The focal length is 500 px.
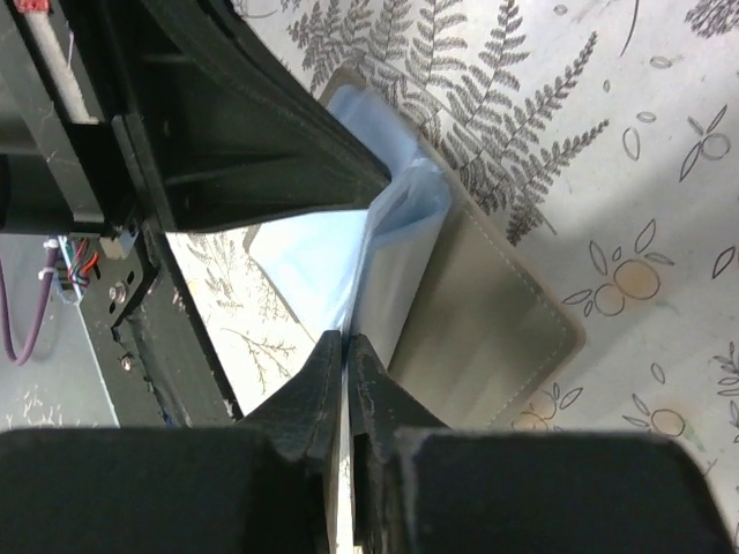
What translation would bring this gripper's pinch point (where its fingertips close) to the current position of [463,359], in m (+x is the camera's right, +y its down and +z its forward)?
(0.041, 0.010, 0.036)

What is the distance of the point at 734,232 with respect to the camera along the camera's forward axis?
0.139 meters

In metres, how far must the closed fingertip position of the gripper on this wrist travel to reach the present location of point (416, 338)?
0.053

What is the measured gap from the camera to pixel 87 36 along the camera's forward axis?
0.397ft

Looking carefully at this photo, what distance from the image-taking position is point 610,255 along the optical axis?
0.158 m

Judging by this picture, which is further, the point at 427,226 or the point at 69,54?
the point at 427,226

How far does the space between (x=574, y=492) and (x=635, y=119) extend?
15.2cm

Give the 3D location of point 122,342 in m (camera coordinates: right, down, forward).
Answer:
(-0.174, 0.046, 0.343)

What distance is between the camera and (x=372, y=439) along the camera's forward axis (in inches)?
2.81

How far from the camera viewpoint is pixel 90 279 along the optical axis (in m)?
0.367

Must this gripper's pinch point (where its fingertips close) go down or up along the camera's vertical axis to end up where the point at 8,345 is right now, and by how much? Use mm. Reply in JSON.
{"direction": "down", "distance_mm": 49}

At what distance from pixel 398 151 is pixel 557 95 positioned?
2.34 inches

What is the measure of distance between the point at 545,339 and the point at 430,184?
6.6cm

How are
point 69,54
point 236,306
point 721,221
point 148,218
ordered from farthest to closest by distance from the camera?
point 236,306, point 148,218, point 721,221, point 69,54

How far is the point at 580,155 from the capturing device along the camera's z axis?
0.163m

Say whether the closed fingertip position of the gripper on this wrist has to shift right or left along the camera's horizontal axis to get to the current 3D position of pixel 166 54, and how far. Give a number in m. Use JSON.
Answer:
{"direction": "left", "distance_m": 0.050}

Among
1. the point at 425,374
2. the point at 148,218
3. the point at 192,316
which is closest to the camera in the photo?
the point at 148,218

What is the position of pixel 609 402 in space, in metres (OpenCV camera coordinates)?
(0.075, 0.039, 0.159)

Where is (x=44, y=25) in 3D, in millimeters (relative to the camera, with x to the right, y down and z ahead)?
(-77, -60, 115)

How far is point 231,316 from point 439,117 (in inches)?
6.09

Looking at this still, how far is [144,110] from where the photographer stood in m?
0.142

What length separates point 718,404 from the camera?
14.2 centimetres

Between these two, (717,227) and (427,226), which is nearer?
(717,227)

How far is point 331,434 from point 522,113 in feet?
0.456

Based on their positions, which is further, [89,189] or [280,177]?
[280,177]

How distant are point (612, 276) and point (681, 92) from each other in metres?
0.056

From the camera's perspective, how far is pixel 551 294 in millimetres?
168
